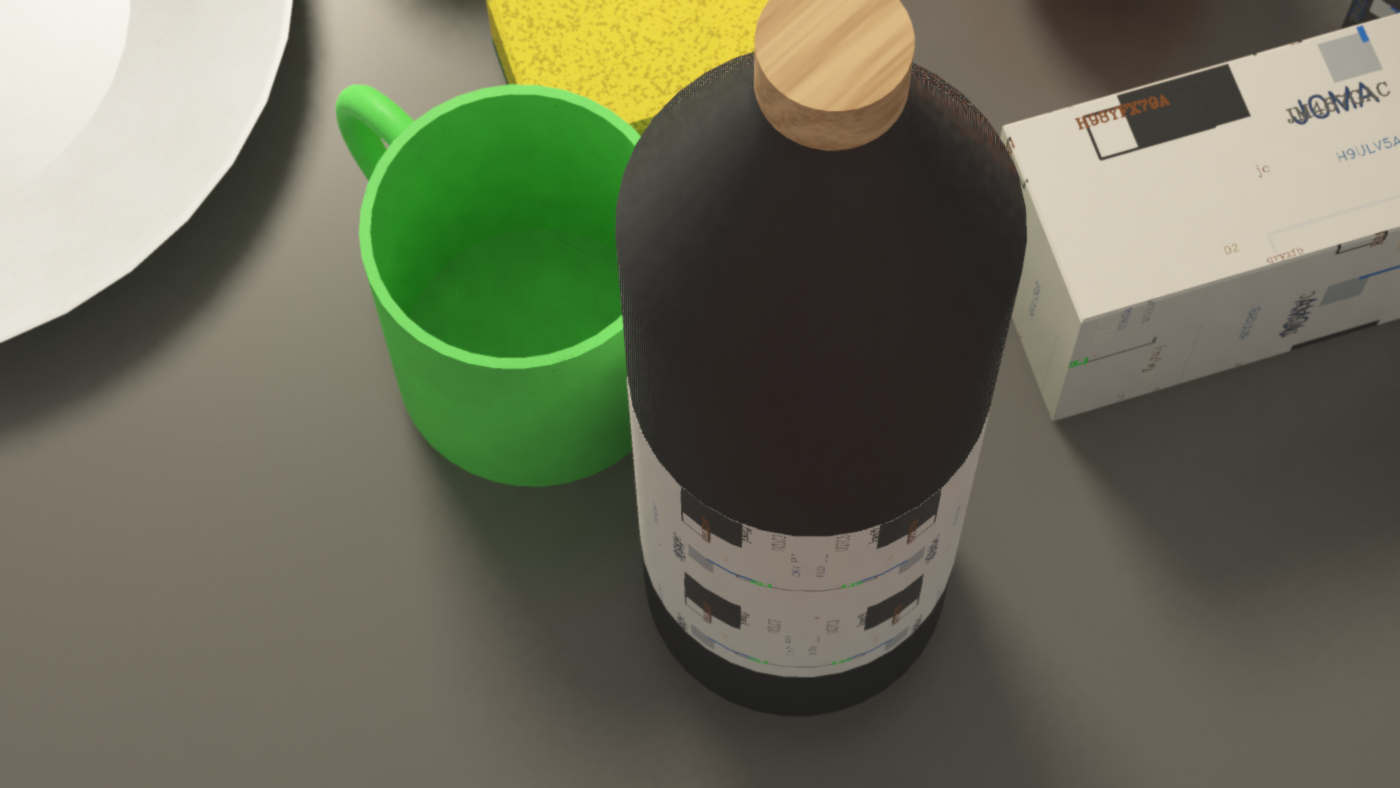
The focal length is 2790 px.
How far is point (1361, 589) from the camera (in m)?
0.81
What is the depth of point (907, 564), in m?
0.69
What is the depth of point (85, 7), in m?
0.88
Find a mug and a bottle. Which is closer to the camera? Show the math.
Mug: pixel (499, 274), depth ~ 84.2 cm
Bottle: pixel (812, 352), depth ~ 56.8 cm
Depths: 56.8 < 84.2
Closer: bottle
